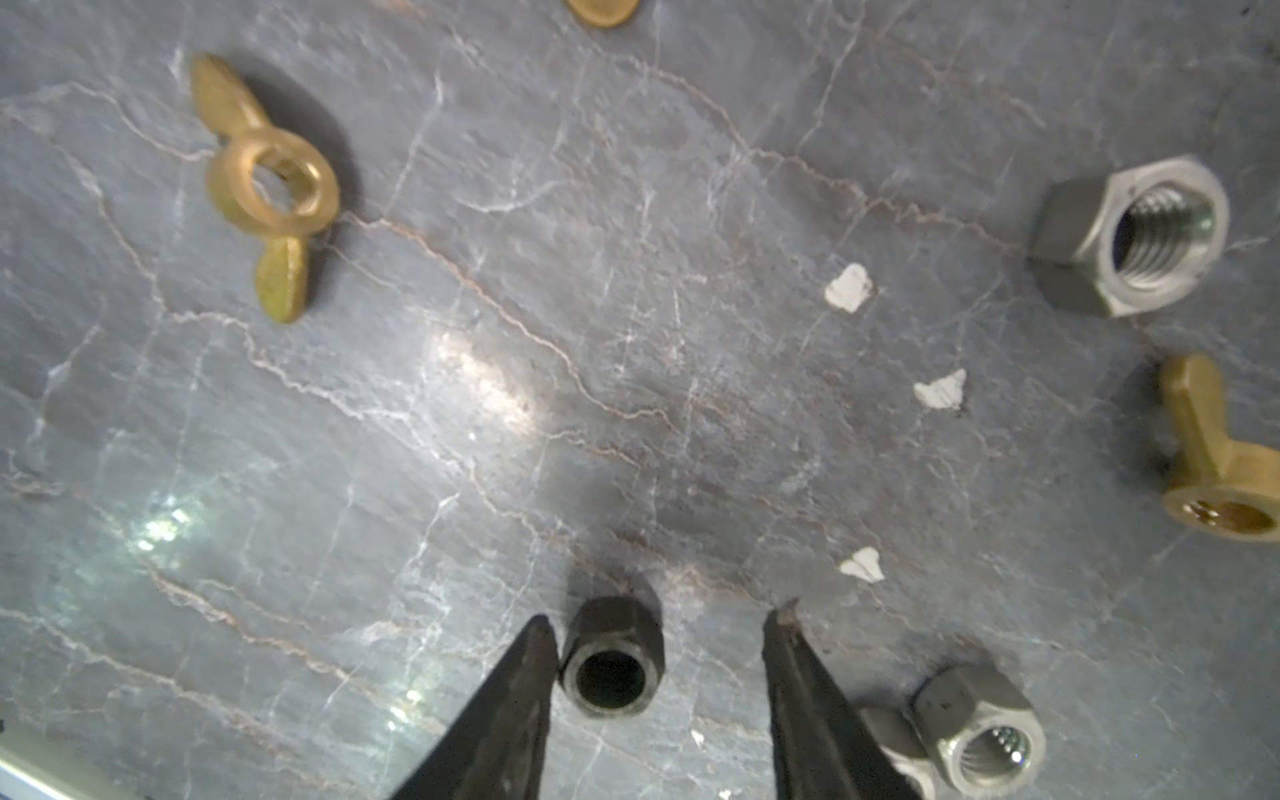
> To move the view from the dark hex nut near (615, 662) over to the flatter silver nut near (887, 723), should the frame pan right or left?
Right.
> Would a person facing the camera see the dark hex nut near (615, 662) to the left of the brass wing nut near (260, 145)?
Yes.
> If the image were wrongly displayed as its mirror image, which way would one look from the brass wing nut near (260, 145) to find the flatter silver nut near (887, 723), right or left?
Left.
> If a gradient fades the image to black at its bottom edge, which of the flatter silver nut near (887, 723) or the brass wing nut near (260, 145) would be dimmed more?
The flatter silver nut.
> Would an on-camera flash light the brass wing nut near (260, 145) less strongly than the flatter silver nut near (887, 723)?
No.
